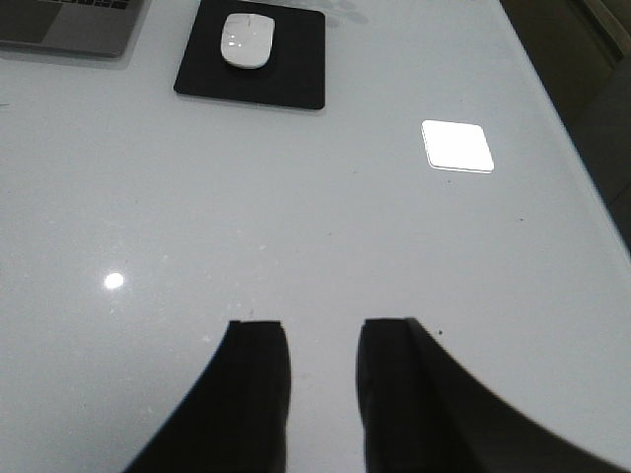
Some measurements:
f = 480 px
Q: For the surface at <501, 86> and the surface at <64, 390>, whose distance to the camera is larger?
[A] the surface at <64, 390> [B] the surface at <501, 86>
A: B
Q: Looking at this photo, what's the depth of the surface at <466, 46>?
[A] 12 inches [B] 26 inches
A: B
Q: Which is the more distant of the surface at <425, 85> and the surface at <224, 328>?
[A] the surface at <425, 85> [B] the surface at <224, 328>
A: A
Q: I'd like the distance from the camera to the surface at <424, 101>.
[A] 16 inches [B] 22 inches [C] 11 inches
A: B
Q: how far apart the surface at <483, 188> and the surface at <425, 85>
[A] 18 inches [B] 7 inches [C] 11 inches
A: B
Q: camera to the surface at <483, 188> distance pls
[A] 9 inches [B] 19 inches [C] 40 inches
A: B
